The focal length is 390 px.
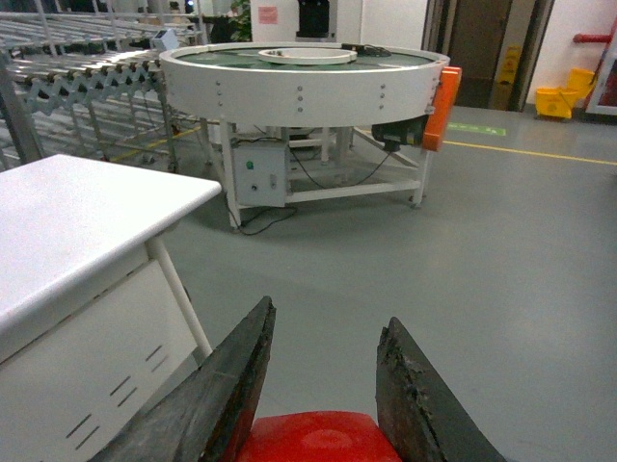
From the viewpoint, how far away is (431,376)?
2.88 inches

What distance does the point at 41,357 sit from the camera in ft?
2.084

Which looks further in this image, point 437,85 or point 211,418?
point 437,85

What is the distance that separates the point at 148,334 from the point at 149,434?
83.9cm

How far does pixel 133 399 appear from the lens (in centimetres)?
79.4

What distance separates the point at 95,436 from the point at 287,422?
832 millimetres

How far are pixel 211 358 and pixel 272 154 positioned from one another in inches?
72.58

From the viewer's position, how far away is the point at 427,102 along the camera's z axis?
193.9 cm

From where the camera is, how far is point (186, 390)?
0.221 feet

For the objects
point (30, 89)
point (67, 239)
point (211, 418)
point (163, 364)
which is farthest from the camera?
point (30, 89)

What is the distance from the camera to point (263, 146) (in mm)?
1845

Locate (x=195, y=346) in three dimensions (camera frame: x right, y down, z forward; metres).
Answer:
(-0.287, 0.254, 0.944)

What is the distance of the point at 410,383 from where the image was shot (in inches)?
2.93

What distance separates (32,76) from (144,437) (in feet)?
7.516

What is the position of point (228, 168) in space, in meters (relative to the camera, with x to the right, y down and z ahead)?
(-0.411, -0.363, 1.890)

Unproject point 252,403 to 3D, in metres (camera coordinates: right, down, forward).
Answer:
(-0.012, 0.033, 0.079)

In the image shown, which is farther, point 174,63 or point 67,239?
point 174,63

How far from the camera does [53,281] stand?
0.519 m

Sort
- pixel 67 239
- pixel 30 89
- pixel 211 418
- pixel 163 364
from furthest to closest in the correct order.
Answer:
pixel 30 89
pixel 163 364
pixel 67 239
pixel 211 418

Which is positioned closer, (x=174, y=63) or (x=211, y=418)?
(x=211, y=418)

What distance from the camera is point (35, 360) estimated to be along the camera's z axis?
62.6cm

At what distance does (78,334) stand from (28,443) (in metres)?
0.175

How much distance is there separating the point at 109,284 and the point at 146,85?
2022 millimetres
